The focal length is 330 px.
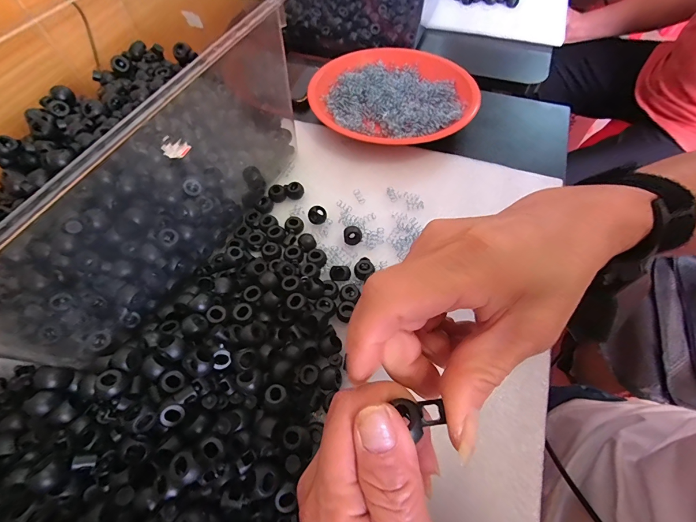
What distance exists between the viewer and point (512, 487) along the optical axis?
21.4 cm

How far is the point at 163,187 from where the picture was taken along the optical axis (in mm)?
257

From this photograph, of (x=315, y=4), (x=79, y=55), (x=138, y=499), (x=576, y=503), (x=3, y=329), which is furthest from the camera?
(x=315, y=4)

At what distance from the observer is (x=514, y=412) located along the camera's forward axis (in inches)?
9.29

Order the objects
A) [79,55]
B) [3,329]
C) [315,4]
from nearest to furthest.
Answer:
[3,329], [79,55], [315,4]

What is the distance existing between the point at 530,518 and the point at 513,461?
0.030 m

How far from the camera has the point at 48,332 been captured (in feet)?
0.744

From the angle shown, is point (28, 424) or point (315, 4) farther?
point (315, 4)

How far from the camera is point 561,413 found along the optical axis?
1.238 ft

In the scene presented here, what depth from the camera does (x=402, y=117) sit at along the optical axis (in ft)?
1.233

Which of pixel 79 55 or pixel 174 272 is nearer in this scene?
pixel 174 272

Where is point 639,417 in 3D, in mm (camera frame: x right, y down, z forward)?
(281, 150, 318)

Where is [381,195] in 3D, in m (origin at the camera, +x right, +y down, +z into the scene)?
(0.033, -0.066, 0.331)

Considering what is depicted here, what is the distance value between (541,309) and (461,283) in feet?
0.136

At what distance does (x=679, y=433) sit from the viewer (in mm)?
302

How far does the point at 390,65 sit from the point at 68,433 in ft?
1.618

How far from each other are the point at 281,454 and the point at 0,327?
19.7 cm

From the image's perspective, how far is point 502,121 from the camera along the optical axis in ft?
1.308

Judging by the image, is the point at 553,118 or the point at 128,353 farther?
the point at 553,118

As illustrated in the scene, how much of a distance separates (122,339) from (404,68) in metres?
0.441

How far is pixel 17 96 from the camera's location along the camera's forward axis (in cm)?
32.9

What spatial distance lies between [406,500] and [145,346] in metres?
0.199

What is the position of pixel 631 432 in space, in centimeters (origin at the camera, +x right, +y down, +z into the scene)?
(26.4, 16.0, 30.8)
